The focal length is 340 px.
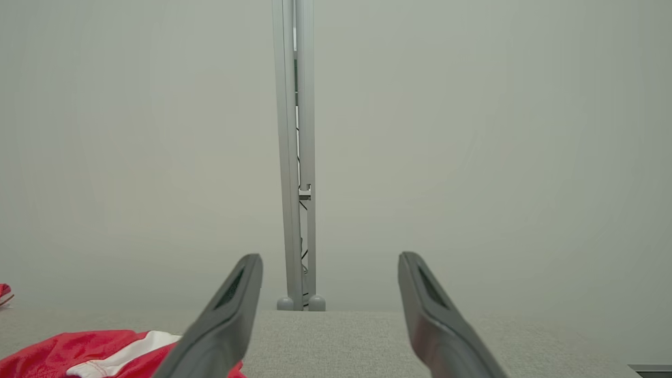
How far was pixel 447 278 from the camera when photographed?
71.6 centimetres

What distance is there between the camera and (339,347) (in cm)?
37.8

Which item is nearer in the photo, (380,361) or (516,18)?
(380,361)

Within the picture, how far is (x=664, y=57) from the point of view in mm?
605

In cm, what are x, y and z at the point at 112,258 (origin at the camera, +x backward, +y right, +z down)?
(-71.6, -49.0, 15.3)

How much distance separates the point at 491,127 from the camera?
64.9cm

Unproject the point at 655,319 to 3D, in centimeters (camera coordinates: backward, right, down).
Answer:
(-71.6, 69.2, 28.1)

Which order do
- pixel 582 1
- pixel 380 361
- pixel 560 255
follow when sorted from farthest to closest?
1. pixel 560 255
2. pixel 582 1
3. pixel 380 361

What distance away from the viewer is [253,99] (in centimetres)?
64.9

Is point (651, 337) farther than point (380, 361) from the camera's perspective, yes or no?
Yes

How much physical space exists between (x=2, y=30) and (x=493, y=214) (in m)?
1.029

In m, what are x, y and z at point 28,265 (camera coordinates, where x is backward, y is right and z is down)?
(-0.720, -0.698, 0.174)

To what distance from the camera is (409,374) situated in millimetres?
333

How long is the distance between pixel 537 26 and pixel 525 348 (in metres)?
0.536

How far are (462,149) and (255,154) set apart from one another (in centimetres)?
40.1

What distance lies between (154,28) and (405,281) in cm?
71.3

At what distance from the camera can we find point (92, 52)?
0.631 meters

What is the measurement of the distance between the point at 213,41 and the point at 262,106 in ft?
0.475

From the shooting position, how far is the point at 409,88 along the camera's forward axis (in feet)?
2.107

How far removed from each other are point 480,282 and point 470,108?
1.183ft

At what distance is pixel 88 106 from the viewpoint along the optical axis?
0.651 metres

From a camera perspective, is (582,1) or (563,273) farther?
(563,273)

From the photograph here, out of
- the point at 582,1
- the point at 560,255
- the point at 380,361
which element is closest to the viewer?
the point at 380,361
